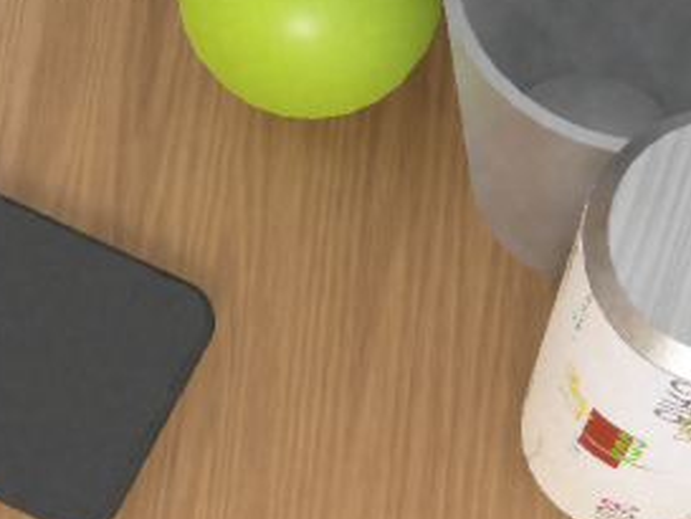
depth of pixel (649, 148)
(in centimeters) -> 31.6 cm.
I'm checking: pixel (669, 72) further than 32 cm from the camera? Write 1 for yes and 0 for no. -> 1
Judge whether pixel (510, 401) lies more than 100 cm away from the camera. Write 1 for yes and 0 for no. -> 0
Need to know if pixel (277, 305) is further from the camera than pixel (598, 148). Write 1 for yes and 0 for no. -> 1
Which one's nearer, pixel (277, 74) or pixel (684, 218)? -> Pixel (684, 218).
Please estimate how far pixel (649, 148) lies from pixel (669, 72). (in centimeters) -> 13.9 cm.
